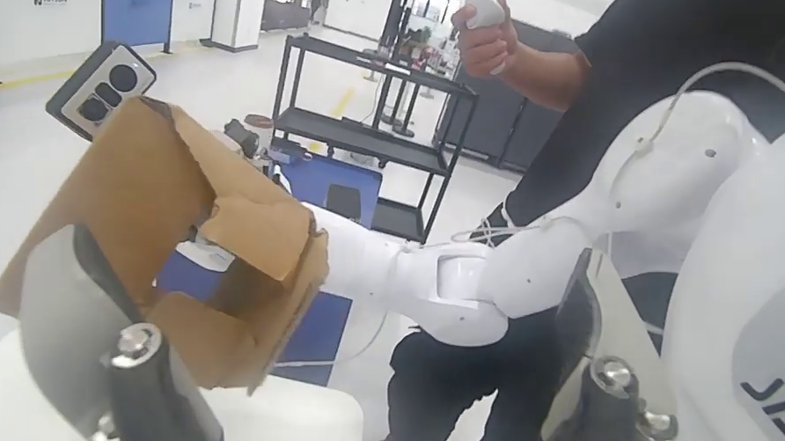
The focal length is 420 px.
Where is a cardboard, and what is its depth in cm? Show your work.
Position in the image: (154, 178)
Edges: (59, 190), (284, 341)
Size in the image = sqrt((284 - 59)**2 + (341 - 190)**2) = 271 px
Actual size ~ 8.6 cm
Distance = focal length * actual size / size in the image = 420 * 8.6 / 271 = 13.3 cm
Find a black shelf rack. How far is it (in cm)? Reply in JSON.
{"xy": [400, 220], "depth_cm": 211.6}
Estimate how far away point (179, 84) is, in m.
4.391
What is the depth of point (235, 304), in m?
0.168
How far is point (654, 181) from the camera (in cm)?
31.6
